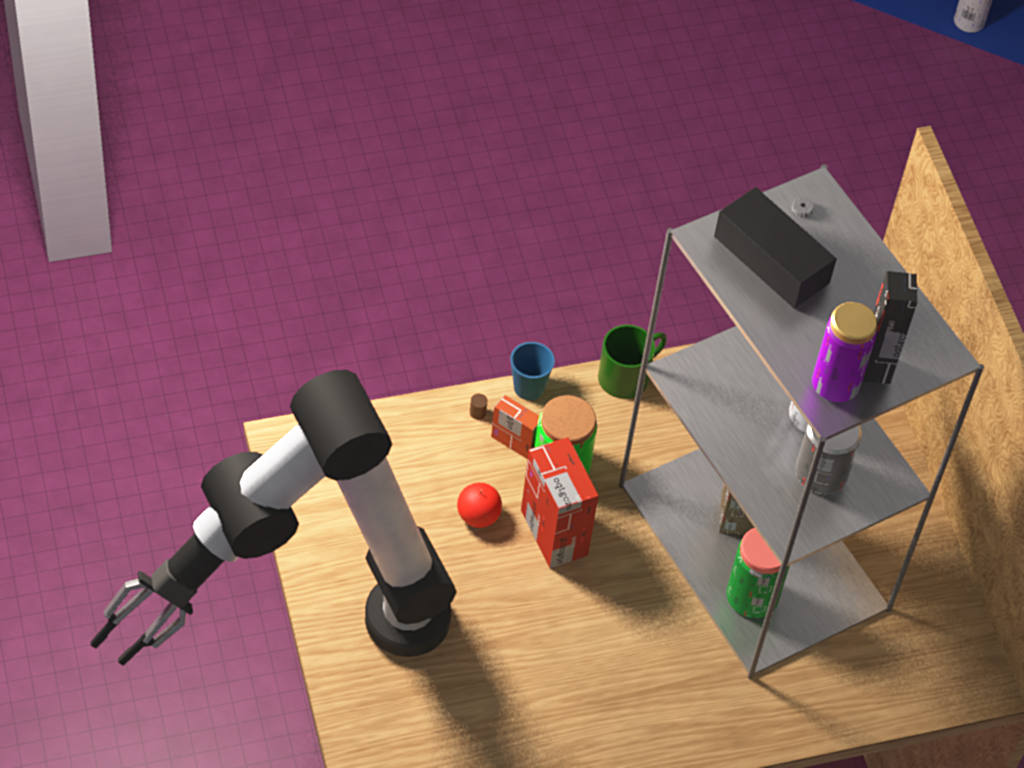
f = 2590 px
Can you tell if the cylinder at (478, 406) is more than 2 m away from the camera?
a: Yes b: No
a
depth of the point at (309, 401)
a: 5.70 m b: 1.84 m c: 3.24 m
c
Let me know the depth of the box at (559, 502).
a: 1.75 m b: 16.61 m c: 3.71 m d: 7.85 m
c
